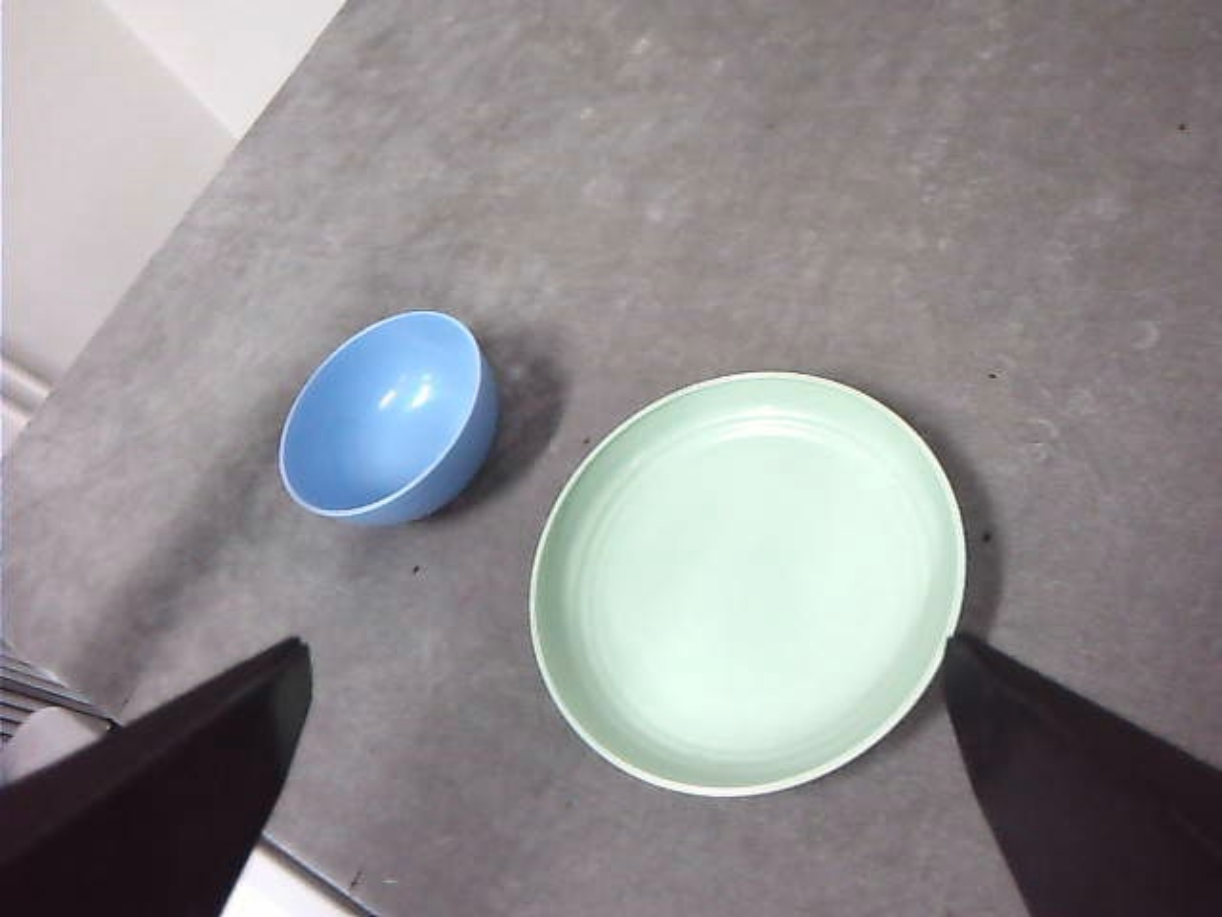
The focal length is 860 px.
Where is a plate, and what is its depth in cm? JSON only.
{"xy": [749, 574], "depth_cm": 39.8}
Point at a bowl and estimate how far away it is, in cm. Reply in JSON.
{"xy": [388, 434], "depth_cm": 53.7}
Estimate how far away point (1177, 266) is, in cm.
39.4
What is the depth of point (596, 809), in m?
0.378
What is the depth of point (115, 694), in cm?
53.2
